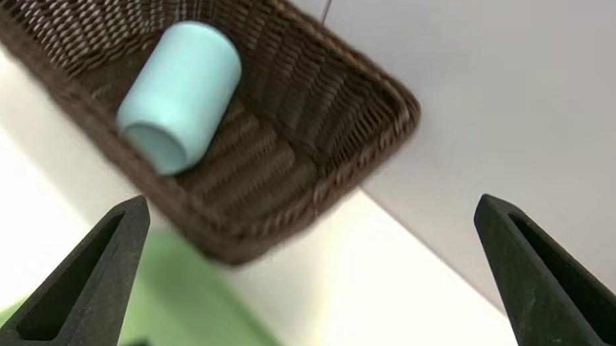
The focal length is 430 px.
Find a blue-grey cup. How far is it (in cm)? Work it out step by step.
Position in the image: (180, 94)
Endpoints: (140, 73), (220, 121)
Apparent span = sqrt((220 - 140)**2 + (121 - 73)**2) = 93 px
Physical span ~ 6.7 cm
Distance from the camera = focal length * physical span / apparent span = 430 * 6.7 / 93 = 31.0 cm
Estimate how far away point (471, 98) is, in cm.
28.5
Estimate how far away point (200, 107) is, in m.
0.308
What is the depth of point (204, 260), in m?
0.311
